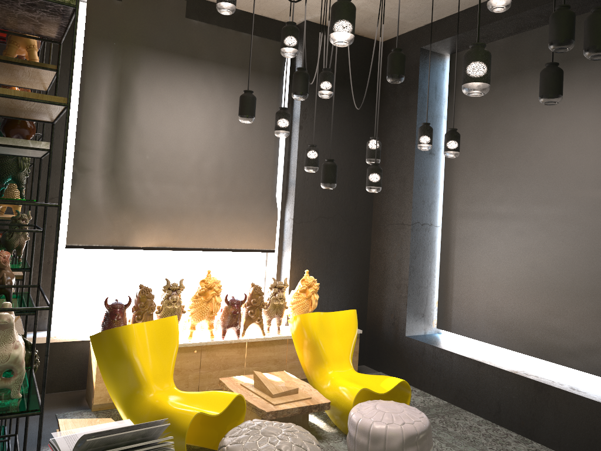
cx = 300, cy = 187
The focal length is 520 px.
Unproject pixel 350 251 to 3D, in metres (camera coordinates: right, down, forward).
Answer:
(0.59, 0.75, 6.13)

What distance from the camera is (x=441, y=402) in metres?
5.06

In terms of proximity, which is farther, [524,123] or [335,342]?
[524,123]

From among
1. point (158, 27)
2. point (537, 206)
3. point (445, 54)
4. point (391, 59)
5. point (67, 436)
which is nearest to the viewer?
point (67, 436)

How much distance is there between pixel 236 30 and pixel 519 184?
335 cm

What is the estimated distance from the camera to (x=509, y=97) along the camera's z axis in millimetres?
5263

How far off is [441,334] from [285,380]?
2.20 meters

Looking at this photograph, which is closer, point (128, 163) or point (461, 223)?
point (128, 163)

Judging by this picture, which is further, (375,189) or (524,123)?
(375,189)

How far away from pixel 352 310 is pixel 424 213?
1.58 meters

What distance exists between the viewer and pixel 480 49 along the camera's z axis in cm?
231

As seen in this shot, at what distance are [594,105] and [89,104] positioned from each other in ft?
14.9

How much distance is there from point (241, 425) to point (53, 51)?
11.8ft

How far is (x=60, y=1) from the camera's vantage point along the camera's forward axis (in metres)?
1.73

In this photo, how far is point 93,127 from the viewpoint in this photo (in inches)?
193

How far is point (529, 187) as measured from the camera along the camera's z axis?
4.98 metres

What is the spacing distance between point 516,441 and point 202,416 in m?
2.55

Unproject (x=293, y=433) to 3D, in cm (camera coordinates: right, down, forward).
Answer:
(-4, 154, 326)

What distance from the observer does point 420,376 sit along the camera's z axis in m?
5.42

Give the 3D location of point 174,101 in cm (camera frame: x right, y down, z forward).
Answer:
(-129, -88, 529)

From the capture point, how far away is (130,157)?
16.5ft

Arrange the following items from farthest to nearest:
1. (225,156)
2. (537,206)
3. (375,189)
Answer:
(375,189), (225,156), (537,206)

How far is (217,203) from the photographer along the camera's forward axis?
5.51 m
